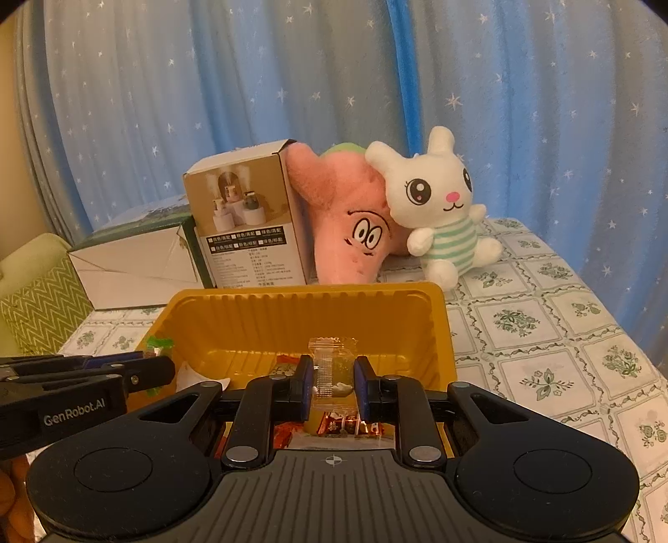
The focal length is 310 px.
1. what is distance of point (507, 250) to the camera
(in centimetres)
About 42.3 cm.
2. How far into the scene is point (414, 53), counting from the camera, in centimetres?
Around 40.1 cm.
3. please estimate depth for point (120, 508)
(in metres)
That's 0.034 m.
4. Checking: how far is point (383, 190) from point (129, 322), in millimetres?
roughly 422 mm
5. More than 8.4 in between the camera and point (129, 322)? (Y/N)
Y
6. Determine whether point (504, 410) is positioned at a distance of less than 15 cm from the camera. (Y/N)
Y
